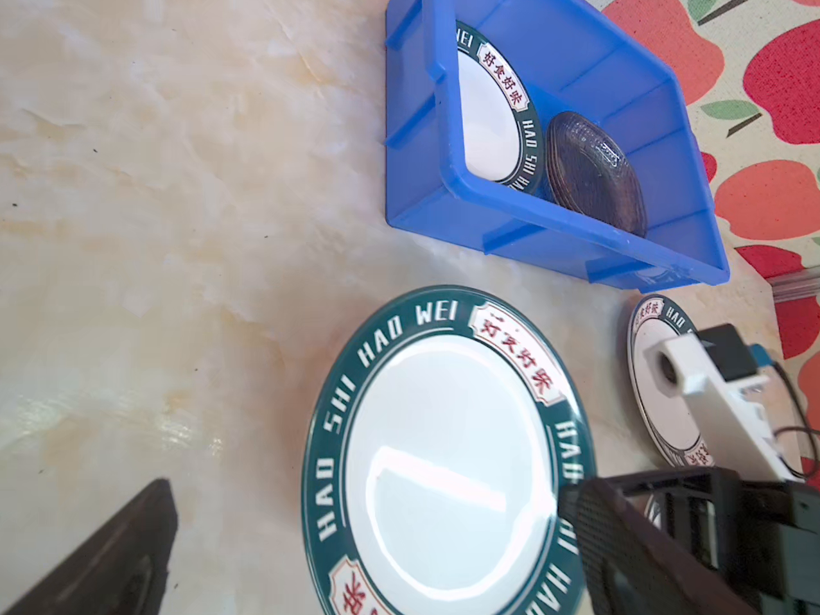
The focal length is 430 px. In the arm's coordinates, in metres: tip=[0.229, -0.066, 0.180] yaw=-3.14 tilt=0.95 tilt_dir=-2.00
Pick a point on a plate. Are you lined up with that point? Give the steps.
Plate: at (449, 440)
Spot straight below the gripper: (212, 459)
Gap right in the picture ≈ 0.116 m
Gap up in the picture ≈ 0.008 m
Picture right, in the arm's axes = (cos(yaw), sin(yaw)) = (cos(-3.14), sin(-3.14)) = (-1.000, -0.002)
Picture up, in the arm's axes = (-sin(yaw), cos(yaw)) = (0.002, -1.000)
Move = gap right * picture right + gap up * picture up = 0.116 * (-1.000, -0.002) + 0.008 * (0.002, -1.000) = (-0.116, -0.008) m
New position = tip + move = (0.229, -0.066) + (-0.116, -0.008) = (0.113, -0.074) m
Length of the move = sqrt((-0.116)^2 + (-0.008)^2) = 0.116 m
Lined up (within 0.02 m)? 0.116 >= 0.02, so no
